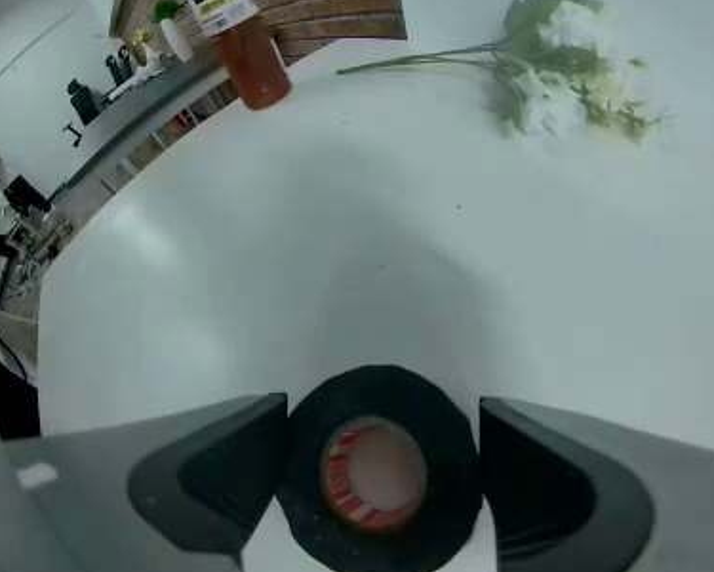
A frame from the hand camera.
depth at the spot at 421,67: 11.8 inches
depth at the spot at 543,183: 6.6 inches
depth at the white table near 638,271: 4.7 inches
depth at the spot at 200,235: 9.7 inches
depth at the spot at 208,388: 6.7 inches
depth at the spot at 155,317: 8.4 inches
